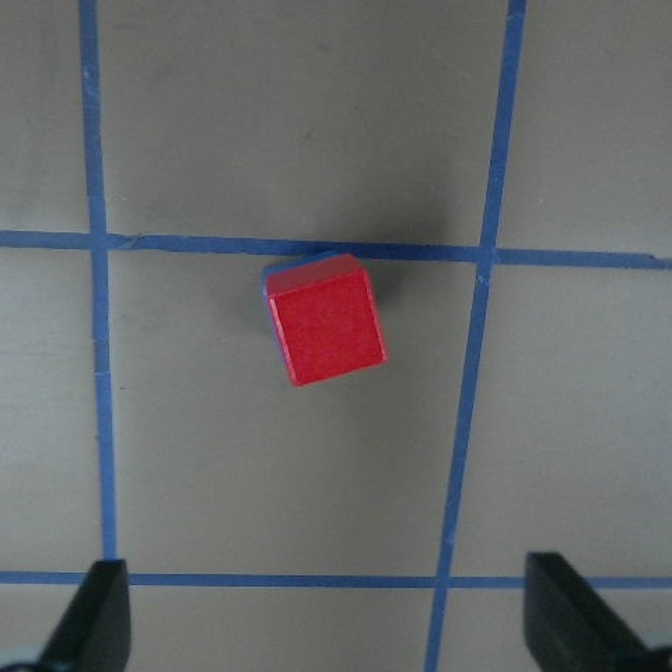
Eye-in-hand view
> Tell me the gap between the fingertips and the red block @ (319, 297).
Options: 172 millimetres | 315 millimetres | 576 millimetres
172 millimetres
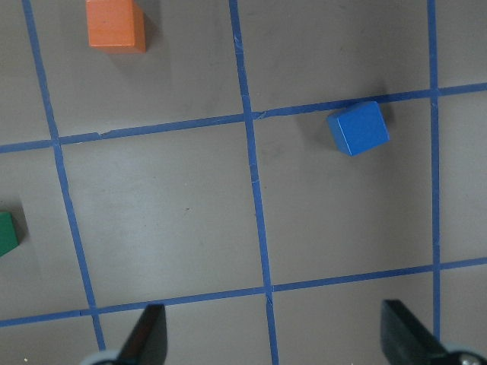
> Tell me the gap between the fingertips and the green cube.
Options: 429 millimetres | 796 millimetres
429 millimetres
